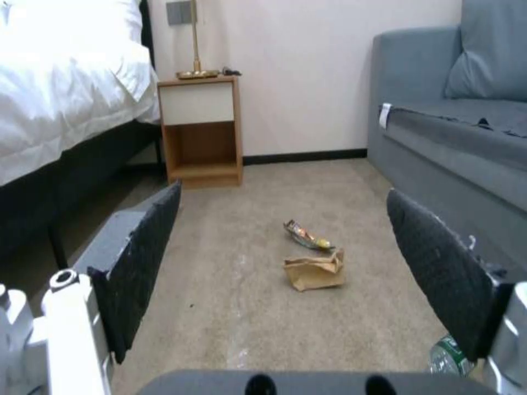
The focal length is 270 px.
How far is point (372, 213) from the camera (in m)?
1.169
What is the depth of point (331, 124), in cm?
174.2
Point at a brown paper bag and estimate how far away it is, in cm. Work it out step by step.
Location: (308, 273)
Edges: (287, 276), (342, 266)
Span in pixels = √((342 - 287)² + (276 - 266)²) = 56 px
Actual span ≈ 16.3 cm
Depth = focal length × actual span / span in pixels = 270 × 16.3 / 56 = 78.6 cm
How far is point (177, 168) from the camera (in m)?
1.566
